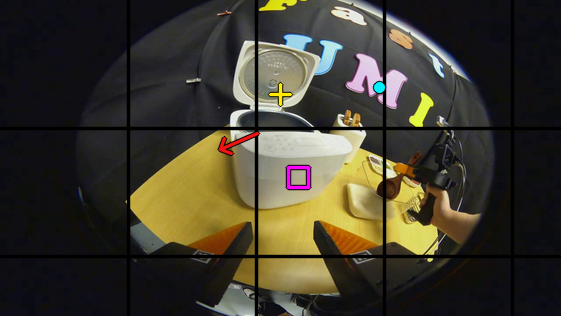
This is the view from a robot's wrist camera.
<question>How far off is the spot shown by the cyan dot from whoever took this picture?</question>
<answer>20.8 inches.</answer>
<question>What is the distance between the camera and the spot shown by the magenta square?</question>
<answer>8.7 inches.</answer>
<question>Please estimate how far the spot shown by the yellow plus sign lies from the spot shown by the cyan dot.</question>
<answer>24.0 inches.</answer>
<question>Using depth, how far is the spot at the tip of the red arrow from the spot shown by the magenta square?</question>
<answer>13.5 inches.</answer>
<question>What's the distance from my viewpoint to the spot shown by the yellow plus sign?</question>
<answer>15.6 inches.</answer>
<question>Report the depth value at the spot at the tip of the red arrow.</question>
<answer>17.9 inches.</answer>
